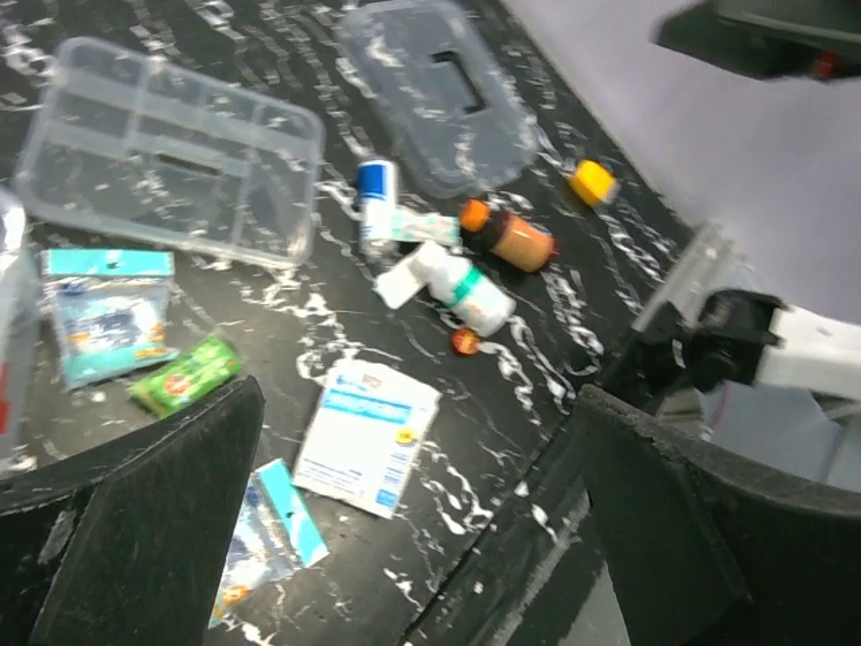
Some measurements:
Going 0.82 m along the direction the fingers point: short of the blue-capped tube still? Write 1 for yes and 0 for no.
0
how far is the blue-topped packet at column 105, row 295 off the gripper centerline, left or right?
left: 0.222 m
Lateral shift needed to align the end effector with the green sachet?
left: 0.152 m
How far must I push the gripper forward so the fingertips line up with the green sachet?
about 0.136 m
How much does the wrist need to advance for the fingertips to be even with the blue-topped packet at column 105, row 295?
about 0.171 m
